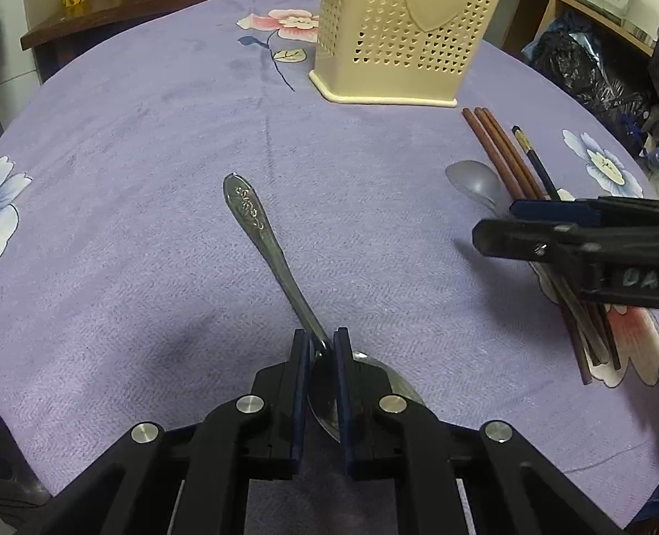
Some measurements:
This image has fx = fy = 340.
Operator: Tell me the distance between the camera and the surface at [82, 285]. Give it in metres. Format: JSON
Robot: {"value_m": 0.125}
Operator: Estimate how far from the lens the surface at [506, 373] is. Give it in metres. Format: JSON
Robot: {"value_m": 0.136}
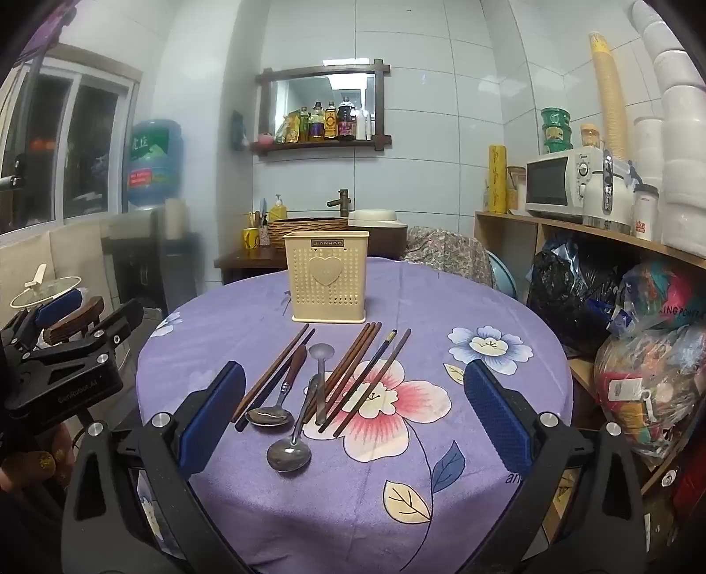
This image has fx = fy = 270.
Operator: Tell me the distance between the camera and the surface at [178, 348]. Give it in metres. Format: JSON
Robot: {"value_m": 0.365}
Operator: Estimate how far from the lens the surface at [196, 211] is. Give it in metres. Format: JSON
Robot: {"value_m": 1.083}
